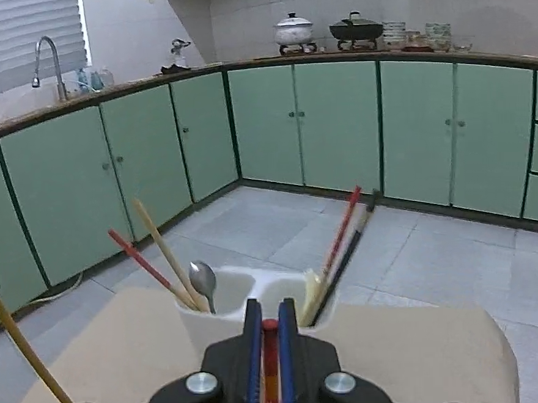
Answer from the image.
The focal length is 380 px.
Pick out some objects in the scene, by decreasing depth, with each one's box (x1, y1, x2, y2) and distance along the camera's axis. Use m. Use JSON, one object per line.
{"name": "green cabinet", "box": [228, 65, 304, 185], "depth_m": 2.032}
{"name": "green cabinet", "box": [171, 73, 238, 202], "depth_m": 1.991}
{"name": "white cooking pot", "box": [275, 12, 313, 46], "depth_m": 1.936}
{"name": "green cabinet", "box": [293, 62, 380, 191], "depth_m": 1.799}
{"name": "green cabinet", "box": [100, 87, 191, 239], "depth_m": 1.688}
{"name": "green cabinet", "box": [380, 61, 454, 205], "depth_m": 1.538}
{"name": "green cabinet", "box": [452, 64, 534, 217], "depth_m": 1.351}
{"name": "metal spoon", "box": [189, 261, 216, 314], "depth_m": 0.390}

